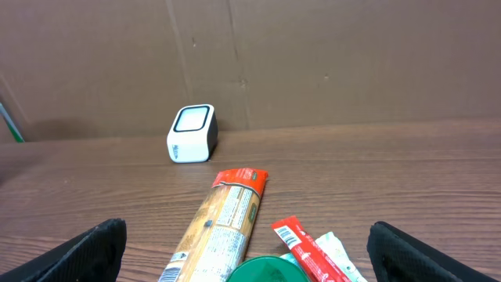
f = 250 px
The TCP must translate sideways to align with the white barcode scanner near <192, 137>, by five inches left.
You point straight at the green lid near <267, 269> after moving one inch right and four inches down.
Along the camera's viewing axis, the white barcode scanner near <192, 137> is twenty inches out.
